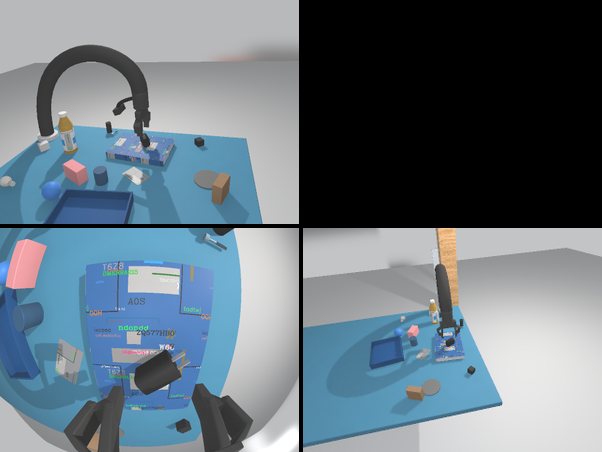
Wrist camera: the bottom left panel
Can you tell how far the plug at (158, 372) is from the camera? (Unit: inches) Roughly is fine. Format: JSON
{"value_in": 5}

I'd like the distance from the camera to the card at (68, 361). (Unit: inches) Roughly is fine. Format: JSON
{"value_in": 7}

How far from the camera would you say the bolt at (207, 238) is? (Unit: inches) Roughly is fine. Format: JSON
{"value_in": 4}

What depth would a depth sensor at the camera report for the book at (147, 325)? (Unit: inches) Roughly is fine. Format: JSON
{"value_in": 5}

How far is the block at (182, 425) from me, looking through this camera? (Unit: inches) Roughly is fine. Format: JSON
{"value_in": 9}

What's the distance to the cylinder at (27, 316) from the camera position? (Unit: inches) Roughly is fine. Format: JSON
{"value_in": 4}

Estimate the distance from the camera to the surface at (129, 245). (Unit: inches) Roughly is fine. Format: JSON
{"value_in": 5}

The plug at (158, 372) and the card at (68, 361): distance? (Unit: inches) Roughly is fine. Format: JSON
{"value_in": 7}

